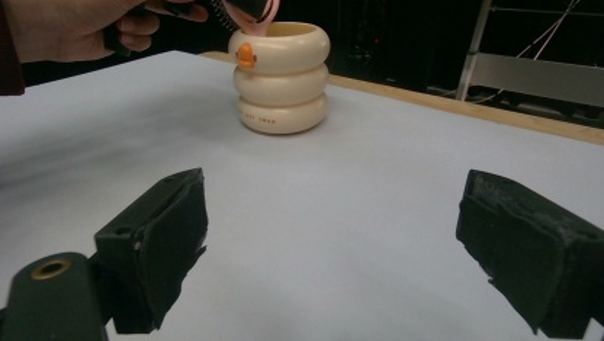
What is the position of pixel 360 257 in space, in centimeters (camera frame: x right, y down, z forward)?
(3.8, 5.6, 20.3)

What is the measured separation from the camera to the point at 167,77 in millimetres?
505

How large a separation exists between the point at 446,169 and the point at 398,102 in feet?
0.504

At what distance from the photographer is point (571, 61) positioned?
1.456 meters

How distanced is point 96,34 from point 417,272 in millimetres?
308

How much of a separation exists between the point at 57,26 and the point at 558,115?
218.3cm

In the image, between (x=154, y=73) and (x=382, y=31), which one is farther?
(x=382, y=31)

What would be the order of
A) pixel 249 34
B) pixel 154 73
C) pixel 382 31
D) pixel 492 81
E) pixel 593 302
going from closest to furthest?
pixel 593 302 → pixel 249 34 → pixel 154 73 → pixel 492 81 → pixel 382 31

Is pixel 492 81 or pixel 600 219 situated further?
pixel 492 81

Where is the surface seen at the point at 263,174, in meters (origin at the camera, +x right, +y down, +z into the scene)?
(-0.034, 0.004, 0.280)

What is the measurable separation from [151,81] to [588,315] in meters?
0.541

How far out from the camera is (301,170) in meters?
0.284

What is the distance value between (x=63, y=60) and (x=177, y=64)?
328mm

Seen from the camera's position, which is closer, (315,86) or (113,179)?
(113,179)

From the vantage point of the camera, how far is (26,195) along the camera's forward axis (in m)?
0.260

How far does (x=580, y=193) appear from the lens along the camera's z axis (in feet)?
0.826

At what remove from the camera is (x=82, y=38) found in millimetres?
248

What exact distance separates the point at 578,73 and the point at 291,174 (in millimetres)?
1578

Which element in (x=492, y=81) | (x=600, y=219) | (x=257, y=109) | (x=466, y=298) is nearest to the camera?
(x=466, y=298)

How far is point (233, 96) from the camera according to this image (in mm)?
432

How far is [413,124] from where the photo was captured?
0.359 m

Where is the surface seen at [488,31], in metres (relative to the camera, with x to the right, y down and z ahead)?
(0.870, -0.650, 1.462)

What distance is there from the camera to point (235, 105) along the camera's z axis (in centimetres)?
41.0
